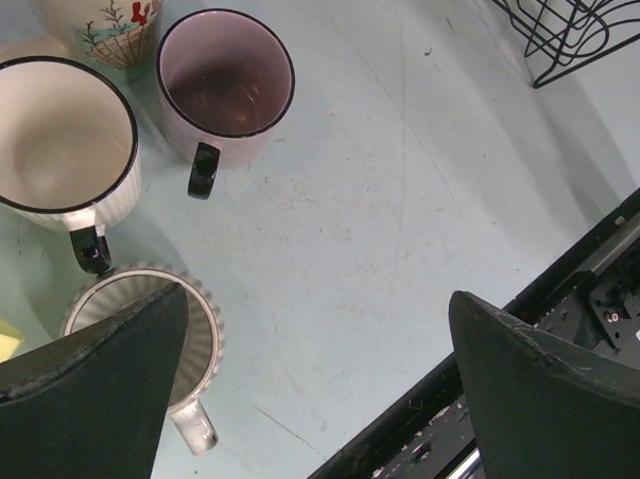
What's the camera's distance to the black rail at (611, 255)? 19.5 in.
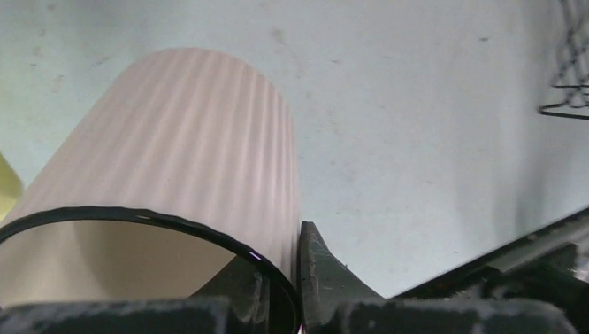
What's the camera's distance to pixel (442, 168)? 15.7 in.
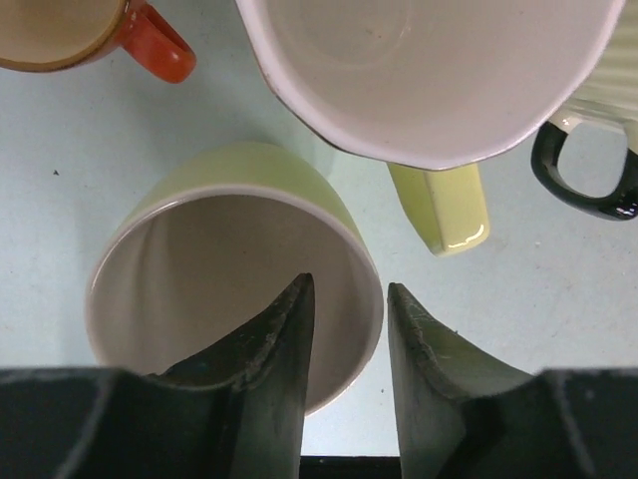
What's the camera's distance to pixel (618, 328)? 10.8 in.
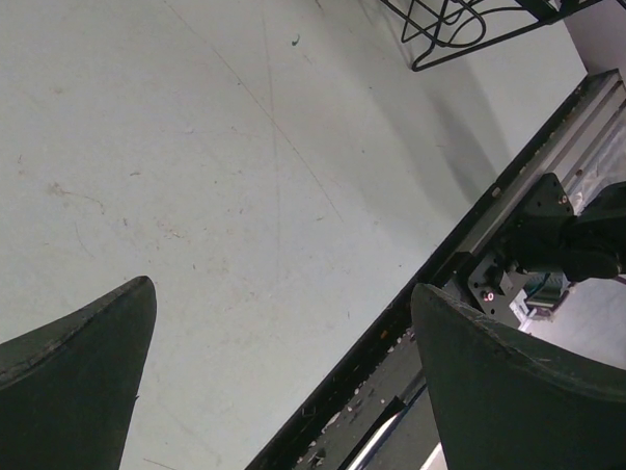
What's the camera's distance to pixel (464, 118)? 19.8 in.
